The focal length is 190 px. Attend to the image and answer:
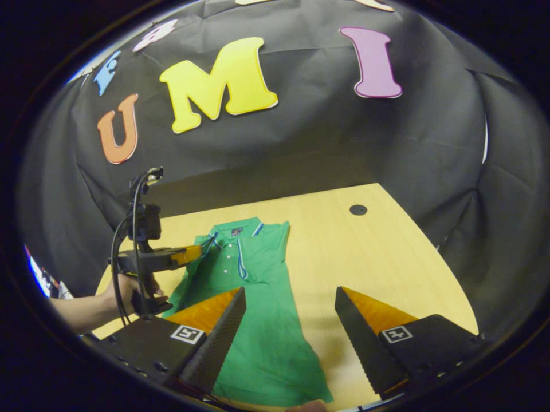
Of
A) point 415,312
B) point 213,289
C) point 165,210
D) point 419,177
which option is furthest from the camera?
point 165,210

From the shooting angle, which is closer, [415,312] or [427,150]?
[415,312]

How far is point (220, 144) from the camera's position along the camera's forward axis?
50.6 cm

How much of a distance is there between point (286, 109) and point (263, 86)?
0.104 m

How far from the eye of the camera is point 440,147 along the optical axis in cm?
39.8

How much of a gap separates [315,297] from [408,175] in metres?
0.556

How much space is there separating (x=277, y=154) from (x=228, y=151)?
0.148 m

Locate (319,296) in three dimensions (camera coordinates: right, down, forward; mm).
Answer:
(87, 205, 319)

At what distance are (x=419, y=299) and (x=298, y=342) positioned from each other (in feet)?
0.841

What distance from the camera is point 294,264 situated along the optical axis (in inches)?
16.00

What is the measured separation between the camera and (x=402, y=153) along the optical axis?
0.482 m

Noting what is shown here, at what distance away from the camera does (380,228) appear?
17.26 inches

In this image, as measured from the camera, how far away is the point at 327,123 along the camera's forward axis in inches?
17.82

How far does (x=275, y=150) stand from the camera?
1.696 ft

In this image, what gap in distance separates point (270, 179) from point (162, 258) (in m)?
0.434

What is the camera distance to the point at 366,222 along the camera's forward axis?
47.1cm

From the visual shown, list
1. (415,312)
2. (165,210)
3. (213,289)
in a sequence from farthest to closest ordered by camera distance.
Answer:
(165,210) > (213,289) > (415,312)

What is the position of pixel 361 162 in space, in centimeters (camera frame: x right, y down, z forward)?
(28.7, -16.8, 55.3)

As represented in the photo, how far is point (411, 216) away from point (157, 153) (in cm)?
100.6

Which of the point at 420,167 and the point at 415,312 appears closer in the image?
the point at 415,312

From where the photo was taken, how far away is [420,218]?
1.882ft

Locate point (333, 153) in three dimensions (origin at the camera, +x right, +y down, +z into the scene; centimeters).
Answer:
(17.9, -18.6, 52.7)

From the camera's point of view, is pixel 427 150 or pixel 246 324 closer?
pixel 246 324
